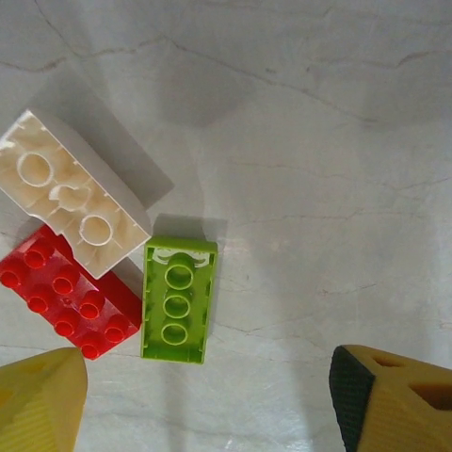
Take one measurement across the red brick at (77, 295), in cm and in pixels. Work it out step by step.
Actual size ≈ 6.1 cm
Edges: (20, 245), (126, 339)
Size in the image = √((126 - 20)² + (339 - 245)²) = 142 px
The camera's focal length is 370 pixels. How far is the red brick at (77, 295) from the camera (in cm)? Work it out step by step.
Distance = focal length · actual size / size in the image = 370 · 6.1 / 142 = 15.9 cm
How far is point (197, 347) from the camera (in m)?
0.185
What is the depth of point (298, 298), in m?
0.184
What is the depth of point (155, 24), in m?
0.138
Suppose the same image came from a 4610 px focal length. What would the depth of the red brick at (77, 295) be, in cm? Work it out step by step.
Distance = focal length · actual size / size in the image = 4610 · 6.1 / 142 = 198.0 cm
